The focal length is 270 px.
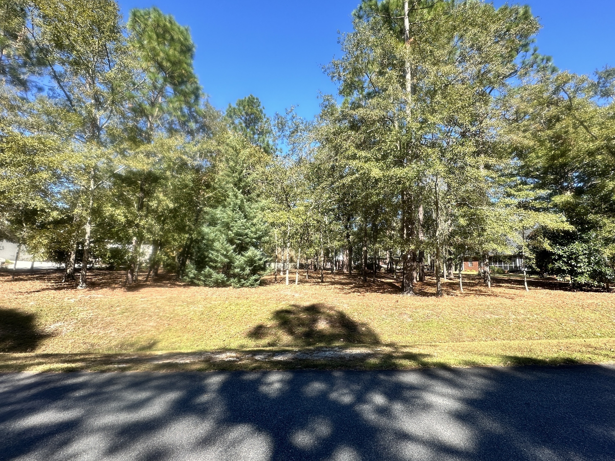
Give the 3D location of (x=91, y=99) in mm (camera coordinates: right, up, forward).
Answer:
(-11539, 7136, 15023)

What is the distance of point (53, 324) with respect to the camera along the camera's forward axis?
9.81m

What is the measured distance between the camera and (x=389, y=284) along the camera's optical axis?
17.5 m

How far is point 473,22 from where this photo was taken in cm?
1395

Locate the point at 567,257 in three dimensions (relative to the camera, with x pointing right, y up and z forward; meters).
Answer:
(14.97, -1.52, 14.91)

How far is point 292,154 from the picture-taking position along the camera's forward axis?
18.4 m

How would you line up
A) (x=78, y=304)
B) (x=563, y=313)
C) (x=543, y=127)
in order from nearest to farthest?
(x=563, y=313), (x=78, y=304), (x=543, y=127)

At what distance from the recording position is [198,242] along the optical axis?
63.3 ft

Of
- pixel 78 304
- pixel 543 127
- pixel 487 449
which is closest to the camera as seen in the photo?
pixel 487 449

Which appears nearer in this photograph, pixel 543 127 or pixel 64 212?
pixel 64 212

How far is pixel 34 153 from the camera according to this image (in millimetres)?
13249

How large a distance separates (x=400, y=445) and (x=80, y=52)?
20.8 m

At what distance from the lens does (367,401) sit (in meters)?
3.89

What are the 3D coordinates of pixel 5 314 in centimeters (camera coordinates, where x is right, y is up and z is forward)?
(-1043, -286, 1020)

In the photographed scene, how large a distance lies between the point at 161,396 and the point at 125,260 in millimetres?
15240

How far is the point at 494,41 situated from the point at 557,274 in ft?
46.0

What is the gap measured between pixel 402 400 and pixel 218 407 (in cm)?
253

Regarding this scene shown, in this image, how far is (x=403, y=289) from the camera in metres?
13.8

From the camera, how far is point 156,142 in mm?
15169

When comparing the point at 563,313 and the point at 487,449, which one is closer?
the point at 487,449

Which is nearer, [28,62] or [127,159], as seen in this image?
[127,159]

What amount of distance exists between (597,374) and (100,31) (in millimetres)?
23148

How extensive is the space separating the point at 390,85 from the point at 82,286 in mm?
18449
